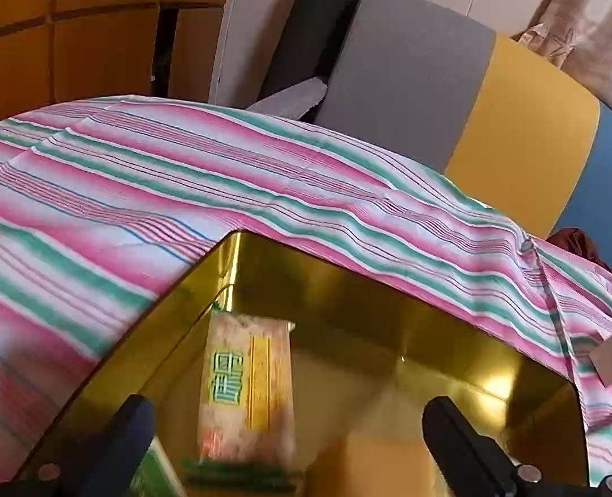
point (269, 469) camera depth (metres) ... 0.141
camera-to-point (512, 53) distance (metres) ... 0.711
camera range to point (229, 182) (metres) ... 0.353
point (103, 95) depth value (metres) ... 0.715
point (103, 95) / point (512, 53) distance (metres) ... 1.061
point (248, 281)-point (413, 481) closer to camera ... point (413, 481)
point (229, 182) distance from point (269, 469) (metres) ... 0.281
